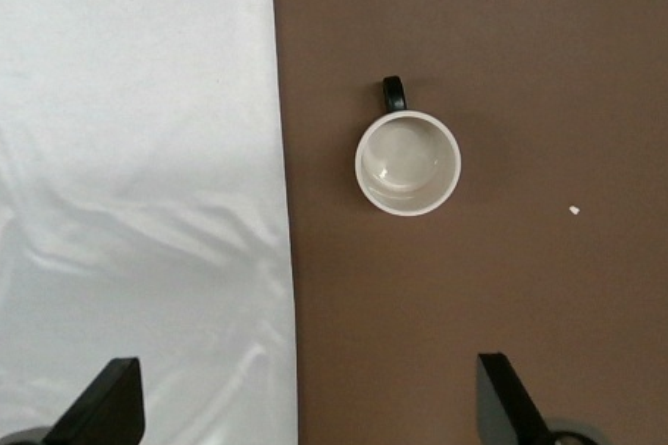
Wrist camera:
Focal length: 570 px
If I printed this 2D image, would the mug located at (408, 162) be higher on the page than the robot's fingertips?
Yes.
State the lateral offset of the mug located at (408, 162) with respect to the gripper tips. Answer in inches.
3.1 inches to the right.
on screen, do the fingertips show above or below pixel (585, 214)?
Below.
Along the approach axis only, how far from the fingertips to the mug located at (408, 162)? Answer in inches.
About 17.1 inches.
